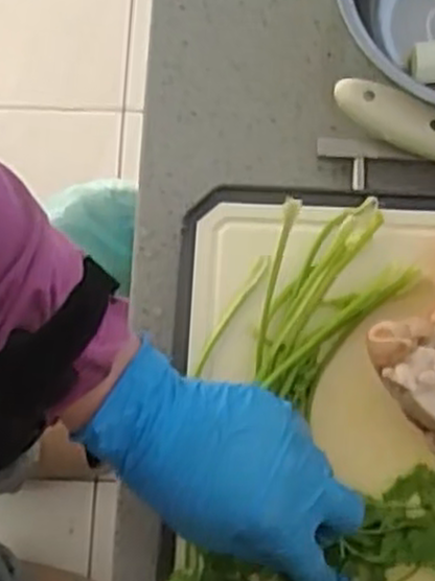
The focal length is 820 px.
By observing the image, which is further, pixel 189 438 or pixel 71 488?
pixel 71 488

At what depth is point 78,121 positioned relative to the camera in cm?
144.6

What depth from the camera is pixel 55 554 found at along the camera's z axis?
1.208 m

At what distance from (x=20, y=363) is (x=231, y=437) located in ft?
0.350

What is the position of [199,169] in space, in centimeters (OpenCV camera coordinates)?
(-1.2, -7.8, 52.5)

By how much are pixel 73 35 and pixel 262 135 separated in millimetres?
1262

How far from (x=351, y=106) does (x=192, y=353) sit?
0.592 ft

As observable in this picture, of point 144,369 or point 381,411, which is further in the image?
point 381,411

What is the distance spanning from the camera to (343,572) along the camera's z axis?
0.441 m

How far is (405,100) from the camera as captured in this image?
1.576 ft

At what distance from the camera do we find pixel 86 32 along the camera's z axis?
65.78 inches

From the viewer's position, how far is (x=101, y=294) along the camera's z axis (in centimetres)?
39.0

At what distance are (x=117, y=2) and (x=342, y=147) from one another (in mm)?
1241

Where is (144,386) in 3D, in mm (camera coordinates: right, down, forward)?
(-33, 44, 377)

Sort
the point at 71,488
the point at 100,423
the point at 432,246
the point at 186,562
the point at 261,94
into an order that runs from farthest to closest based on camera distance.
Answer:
the point at 71,488
the point at 261,94
the point at 432,246
the point at 186,562
the point at 100,423

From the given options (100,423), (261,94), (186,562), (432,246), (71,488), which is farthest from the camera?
(71,488)

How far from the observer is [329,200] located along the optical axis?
1.618 ft

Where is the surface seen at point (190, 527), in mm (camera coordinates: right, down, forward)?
(-13, 113, 394)

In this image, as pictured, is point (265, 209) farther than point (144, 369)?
Yes

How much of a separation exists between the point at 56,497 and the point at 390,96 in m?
0.928

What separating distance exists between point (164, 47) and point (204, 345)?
0.700 ft

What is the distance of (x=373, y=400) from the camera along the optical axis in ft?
1.529

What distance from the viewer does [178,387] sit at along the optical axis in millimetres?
399
